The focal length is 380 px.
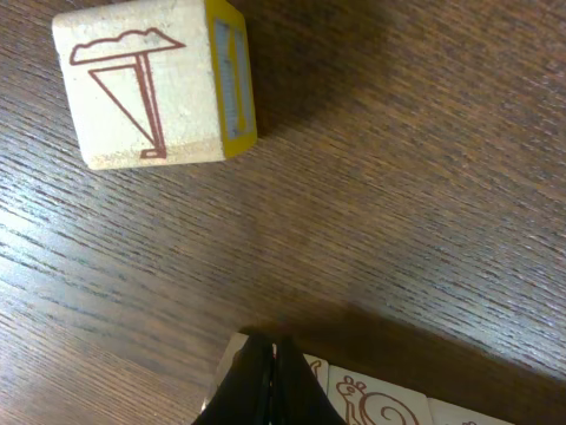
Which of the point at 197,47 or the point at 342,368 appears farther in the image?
the point at 342,368

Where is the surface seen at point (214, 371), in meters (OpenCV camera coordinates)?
(-0.023, 0.053, 0.126)

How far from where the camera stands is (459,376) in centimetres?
11.2

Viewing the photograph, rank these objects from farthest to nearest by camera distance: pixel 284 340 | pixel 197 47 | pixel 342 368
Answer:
pixel 342 368, pixel 284 340, pixel 197 47

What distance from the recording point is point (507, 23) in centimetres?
8.3

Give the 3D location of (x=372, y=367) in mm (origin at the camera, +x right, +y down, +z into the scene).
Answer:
(27, 47, 116)

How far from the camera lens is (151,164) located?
74mm

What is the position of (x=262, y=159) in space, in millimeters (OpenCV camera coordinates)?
(-6, -14, 101)

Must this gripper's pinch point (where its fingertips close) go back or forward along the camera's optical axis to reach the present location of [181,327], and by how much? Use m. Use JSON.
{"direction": "forward", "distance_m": 0.027}

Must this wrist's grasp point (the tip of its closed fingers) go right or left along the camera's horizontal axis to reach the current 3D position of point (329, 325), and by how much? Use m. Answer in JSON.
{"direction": "right", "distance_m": 0.017}

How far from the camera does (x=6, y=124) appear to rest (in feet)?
0.358

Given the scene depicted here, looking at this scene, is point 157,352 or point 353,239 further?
point 157,352

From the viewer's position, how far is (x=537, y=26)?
83 mm

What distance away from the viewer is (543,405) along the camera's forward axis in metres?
0.111

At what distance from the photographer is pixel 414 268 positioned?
10.4 centimetres

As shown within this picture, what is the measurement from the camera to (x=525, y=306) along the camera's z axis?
10.3 cm

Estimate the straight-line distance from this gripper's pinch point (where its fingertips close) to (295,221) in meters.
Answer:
0.035

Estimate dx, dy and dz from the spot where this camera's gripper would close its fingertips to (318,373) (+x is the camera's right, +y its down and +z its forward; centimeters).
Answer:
(1.4, 1.2, 1.7)

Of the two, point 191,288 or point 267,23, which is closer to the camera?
point 267,23

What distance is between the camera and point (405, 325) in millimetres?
110

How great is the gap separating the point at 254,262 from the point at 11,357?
0.347 feet

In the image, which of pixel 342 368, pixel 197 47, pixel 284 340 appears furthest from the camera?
pixel 342 368

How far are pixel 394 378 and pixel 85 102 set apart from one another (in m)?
0.110

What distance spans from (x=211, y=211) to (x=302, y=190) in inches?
1.05

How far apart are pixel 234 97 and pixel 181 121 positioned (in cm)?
1.4

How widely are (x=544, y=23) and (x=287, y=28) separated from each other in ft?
0.181
